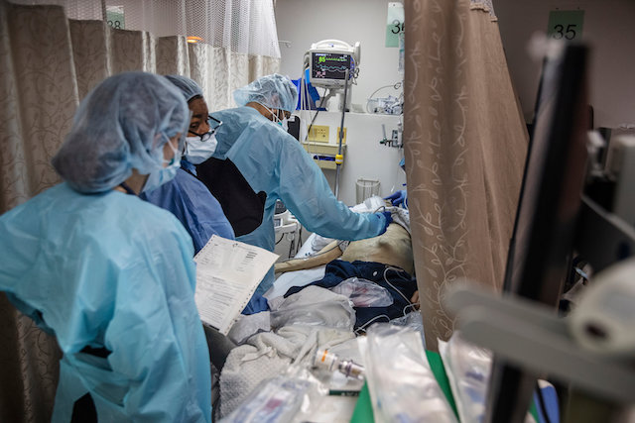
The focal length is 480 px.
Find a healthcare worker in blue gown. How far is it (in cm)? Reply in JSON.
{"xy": [193, 190], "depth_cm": 153.0}
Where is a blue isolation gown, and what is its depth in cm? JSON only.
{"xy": [286, 181], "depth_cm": 182.6}
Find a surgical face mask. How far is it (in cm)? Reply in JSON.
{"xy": [164, 171], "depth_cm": 118.9}
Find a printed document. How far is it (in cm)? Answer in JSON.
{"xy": [228, 279], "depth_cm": 131.4}
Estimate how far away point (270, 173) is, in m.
1.866
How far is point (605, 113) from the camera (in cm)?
201.7
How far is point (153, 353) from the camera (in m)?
1.013
